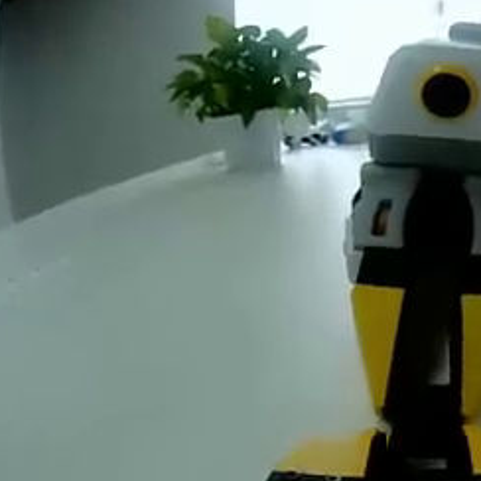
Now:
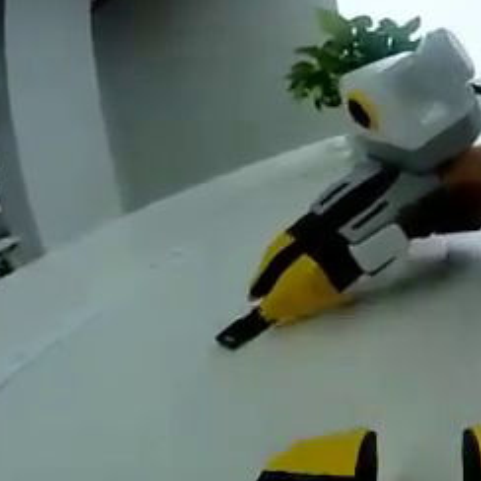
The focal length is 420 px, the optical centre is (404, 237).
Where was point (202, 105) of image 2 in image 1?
[95, 113]
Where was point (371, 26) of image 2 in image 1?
[258, 36]
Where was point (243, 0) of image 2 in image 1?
[145, 6]
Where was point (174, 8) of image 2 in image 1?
[78, 10]
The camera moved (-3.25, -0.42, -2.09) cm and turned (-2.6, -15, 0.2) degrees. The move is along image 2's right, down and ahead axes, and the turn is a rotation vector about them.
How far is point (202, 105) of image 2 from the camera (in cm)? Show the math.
In image 1: (95, 113)
Lens distortion: too large to triangulate
Depth by eye ~ 277.7 cm
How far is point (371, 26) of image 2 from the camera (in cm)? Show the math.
In image 1: (258, 36)
Lens distortion: too large to triangulate
Depth by eye ~ 95.2 cm
